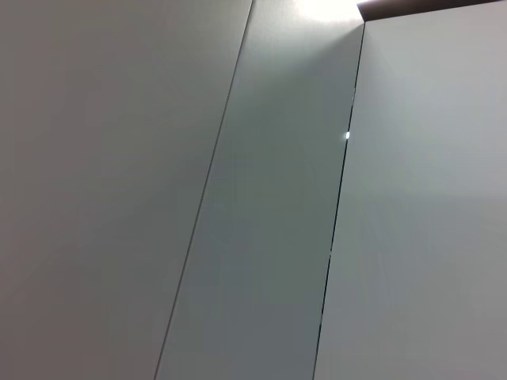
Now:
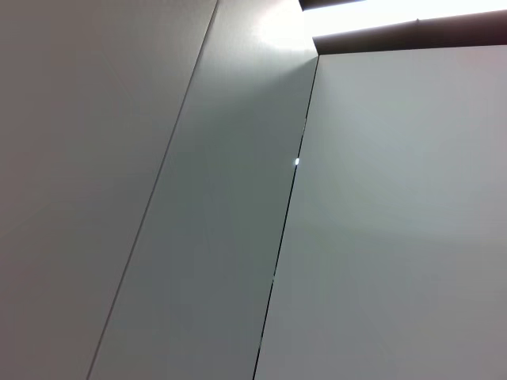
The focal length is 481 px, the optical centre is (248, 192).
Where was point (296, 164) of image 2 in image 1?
[347, 138]
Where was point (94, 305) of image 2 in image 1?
[162, 279]
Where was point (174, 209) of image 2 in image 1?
[228, 186]
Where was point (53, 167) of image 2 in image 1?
[116, 152]
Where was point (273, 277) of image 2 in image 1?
[330, 252]
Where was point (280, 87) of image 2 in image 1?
[325, 59]
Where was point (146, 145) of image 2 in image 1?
[198, 126]
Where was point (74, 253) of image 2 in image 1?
[140, 231]
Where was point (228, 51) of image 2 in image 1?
[271, 28]
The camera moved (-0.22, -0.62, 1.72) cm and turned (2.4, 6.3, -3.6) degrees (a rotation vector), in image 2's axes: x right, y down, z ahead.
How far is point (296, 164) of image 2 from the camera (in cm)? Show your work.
Match in image 1: (347, 138)
Lens distortion: small
Corrected for the turn = (347, 138) rotated by (-2.4, -6.3, 3.6) degrees = (295, 164)
Shift in x = 295 − 296 = -1 px, too small to triangulate
Depth ≈ 100.0 cm
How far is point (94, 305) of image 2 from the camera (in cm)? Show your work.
Match in image 1: (162, 279)
Lens distortion: small
Corrected for the turn = (162, 279) rotated by (-2.4, -6.3, 3.6) degrees = (99, 295)
Shift in y = 295 − 305 = -10 px
Pixels from centre = 295 − 192 = 103 px
Depth = (focal length × move down − pixels from centre × move ahead) / shift = (481 × (-0.62) − 103 × 1.72) / (-10) = (-298.22 − 177.16) / (-10) = -475.38 / (-10) = 47.5 cm
